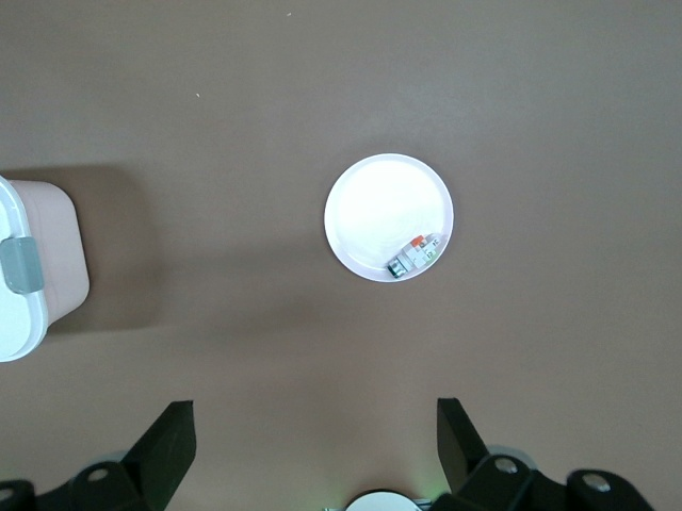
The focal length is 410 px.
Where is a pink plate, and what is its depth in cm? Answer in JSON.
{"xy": [373, 203], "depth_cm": 60.0}
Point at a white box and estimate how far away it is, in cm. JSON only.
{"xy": [32, 266], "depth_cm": 48.1}
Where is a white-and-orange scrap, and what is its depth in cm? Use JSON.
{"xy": [416, 256], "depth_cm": 58.2}
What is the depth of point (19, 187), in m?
0.51
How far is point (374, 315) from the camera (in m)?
0.64
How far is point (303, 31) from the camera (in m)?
0.56
